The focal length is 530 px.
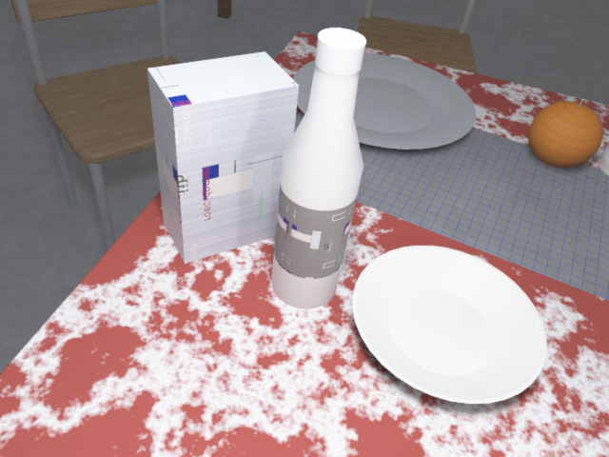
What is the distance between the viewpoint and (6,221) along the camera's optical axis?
173.9cm

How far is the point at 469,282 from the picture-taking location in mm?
492

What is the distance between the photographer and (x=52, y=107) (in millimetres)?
1431

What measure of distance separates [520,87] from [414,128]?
24.6cm

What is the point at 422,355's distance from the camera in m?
0.437

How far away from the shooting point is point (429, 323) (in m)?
0.463

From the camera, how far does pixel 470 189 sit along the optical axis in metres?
0.616

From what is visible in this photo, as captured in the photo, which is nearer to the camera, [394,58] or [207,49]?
[394,58]

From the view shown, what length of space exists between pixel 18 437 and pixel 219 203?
22.6cm

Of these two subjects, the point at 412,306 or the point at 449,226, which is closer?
the point at 412,306

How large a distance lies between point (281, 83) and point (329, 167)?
9.5cm

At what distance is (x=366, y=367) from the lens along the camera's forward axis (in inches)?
16.87

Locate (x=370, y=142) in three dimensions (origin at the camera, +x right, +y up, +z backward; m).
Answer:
(0.079, 0.103, -0.638)

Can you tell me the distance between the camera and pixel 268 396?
0.401 meters

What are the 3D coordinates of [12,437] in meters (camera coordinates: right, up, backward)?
(-0.197, -0.141, -0.360)

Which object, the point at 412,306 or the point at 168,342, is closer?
the point at 168,342

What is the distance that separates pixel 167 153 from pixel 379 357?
232 mm

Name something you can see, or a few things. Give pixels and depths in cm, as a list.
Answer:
- bottle (320, 178): 36.9 cm
- box (221, 149): 42.3 cm
- plate (449, 324): 46.4 cm
